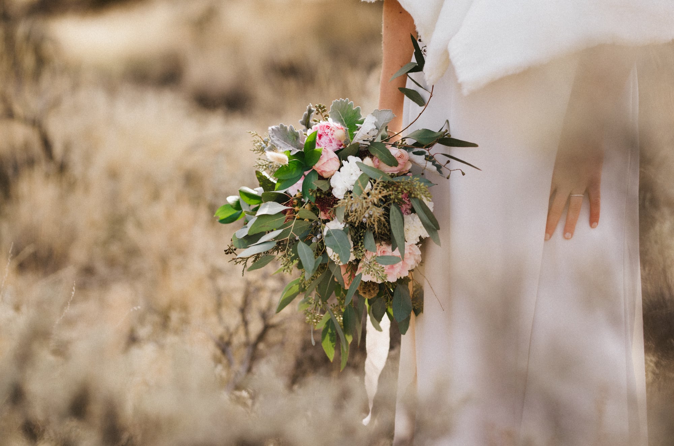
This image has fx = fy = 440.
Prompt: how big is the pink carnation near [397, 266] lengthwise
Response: The longest side of the pink carnation near [397, 266] is approximately 4.1 inches.

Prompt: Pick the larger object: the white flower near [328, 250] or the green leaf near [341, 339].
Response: Going by longest dimension, the larger of the white flower near [328, 250] and the green leaf near [341, 339] is the green leaf.

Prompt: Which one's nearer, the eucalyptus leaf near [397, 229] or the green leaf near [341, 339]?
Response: Between the green leaf near [341, 339] and the eucalyptus leaf near [397, 229], the nearer to the camera turns out to be the eucalyptus leaf.

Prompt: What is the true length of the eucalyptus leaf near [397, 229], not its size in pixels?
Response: The object referred to as the eucalyptus leaf near [397, 229] is roughly 3.0 inches long.

